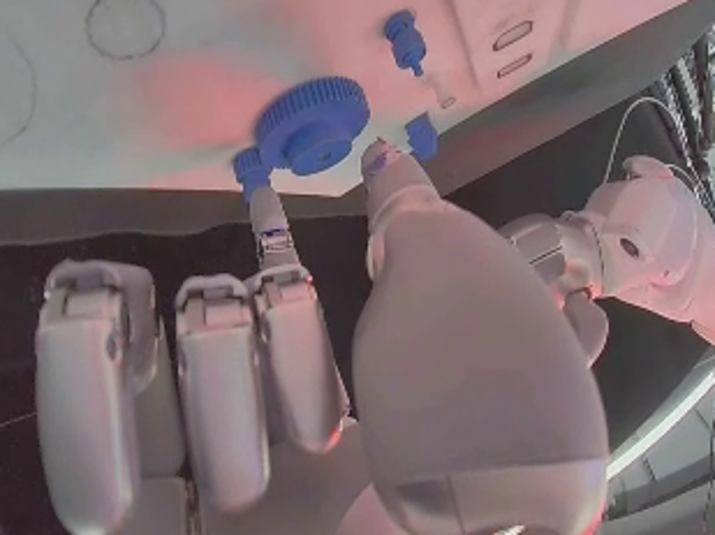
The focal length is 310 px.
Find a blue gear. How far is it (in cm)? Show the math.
Location: (313, 126)
Edges: (260, 153), (363, 101)
Span in pixels = √((363 - 260)² + (153 - 101)²) = 115 px
True span ≈ 5.5 cm
Depth = focal length × true span / span in pixels = 310 × 5.5 / 115 = 14.8 cm
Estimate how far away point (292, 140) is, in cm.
14.9
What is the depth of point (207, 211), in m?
0.228
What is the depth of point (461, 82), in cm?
19.6
